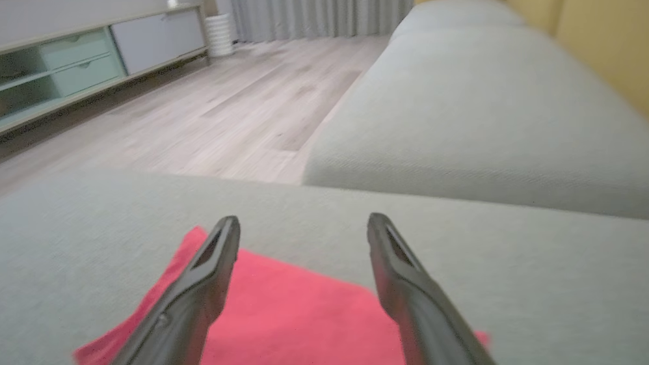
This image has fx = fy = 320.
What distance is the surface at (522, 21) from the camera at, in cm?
143.5
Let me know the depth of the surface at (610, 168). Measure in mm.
435
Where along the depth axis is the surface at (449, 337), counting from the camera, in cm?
6.4
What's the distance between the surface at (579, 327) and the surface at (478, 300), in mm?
60
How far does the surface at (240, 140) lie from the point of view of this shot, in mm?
1457
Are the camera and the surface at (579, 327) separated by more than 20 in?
No
